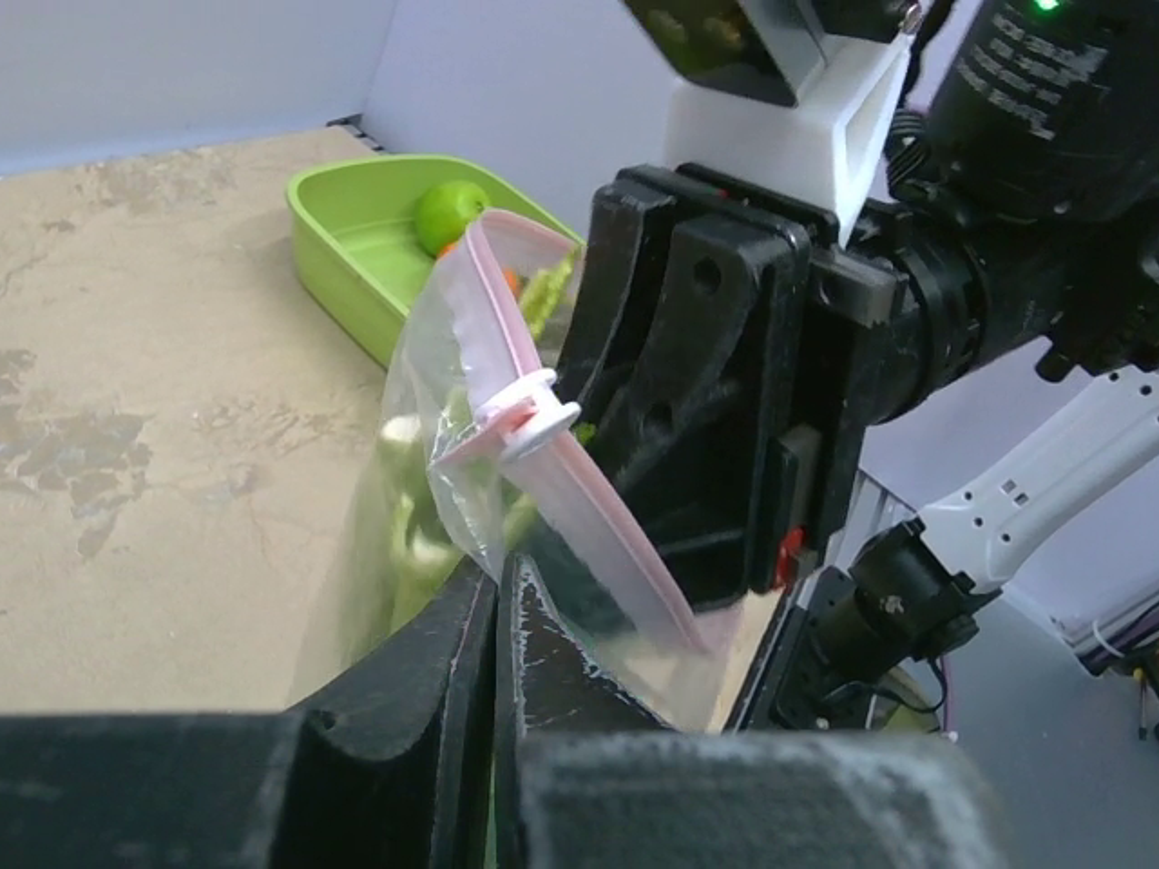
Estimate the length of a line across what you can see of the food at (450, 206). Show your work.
True span ≈ 7.6 cm
Edges: (419, 238), (474, 183)
Span in pixels = sqrt((474 - 419)^2 + (238 - 183)^2) = 78 px
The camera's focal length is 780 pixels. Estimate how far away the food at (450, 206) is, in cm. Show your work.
Distance = focal length * true span / span in pixels = 780 * 7.6 / 78 = 76.0 cm
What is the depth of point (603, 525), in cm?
15.7
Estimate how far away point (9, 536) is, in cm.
42.5
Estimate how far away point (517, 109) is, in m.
0.892
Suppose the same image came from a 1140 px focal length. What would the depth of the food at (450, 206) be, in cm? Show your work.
Distance = focal length * true span / span in pixels = 1140 * 7.6 / 78 = 111.1 cm
